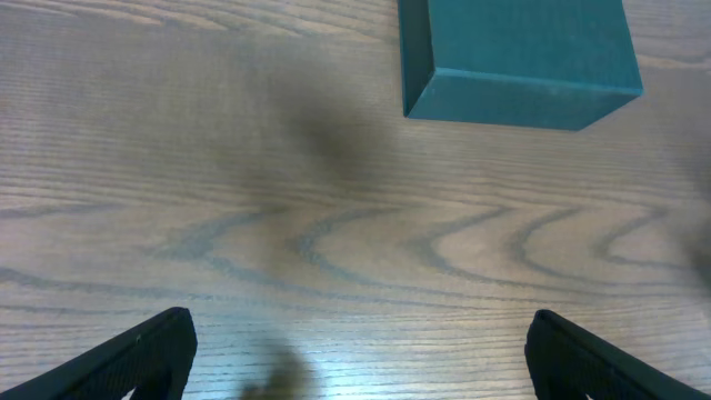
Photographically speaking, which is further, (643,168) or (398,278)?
(643,168)

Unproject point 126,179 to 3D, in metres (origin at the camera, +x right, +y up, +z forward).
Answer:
(-0.197, 0.018, 0.304)

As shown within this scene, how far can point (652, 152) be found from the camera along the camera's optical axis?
1.348 feet

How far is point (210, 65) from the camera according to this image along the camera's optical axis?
343 millimetres

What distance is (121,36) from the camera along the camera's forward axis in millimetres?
335

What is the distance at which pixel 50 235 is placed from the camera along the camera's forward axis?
0.28m

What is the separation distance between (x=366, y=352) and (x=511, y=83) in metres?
0.26

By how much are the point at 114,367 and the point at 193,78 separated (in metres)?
0.33

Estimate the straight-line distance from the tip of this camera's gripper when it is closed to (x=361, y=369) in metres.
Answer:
0.23

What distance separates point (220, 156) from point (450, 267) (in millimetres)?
233

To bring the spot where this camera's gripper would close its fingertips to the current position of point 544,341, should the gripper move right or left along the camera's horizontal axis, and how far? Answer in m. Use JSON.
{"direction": "right", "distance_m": 0.045}

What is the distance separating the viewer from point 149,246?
0.967 feet

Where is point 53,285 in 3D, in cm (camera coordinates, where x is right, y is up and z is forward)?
(-23.5, -6.5, 27.6)

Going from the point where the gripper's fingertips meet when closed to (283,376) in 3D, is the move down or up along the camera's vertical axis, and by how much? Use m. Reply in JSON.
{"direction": "down", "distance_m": 0.108}

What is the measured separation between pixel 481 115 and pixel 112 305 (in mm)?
366

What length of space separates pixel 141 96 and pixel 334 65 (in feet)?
0.60

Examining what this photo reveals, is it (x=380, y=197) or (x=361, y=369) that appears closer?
(x=361, y=369)

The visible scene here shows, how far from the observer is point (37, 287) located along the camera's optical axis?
27.4 cm

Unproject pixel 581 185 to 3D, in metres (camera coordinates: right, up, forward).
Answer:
(0.239, 0.017, 0.383)

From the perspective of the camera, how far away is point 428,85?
305 mm

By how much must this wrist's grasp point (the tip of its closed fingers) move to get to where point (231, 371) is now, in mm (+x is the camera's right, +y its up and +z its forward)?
(-99, -101, 188)

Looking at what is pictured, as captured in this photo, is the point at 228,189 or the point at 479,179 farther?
the point at 479,179

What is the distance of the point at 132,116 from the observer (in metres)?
0.32

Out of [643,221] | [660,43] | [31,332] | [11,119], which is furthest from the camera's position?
[660,43]

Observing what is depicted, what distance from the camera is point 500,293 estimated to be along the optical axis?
338mm

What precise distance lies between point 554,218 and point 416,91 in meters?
0.19

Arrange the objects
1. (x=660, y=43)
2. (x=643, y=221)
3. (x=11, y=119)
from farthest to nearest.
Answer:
(x=660, y=43) → (x=643, y=221) → (x=11, y=119)
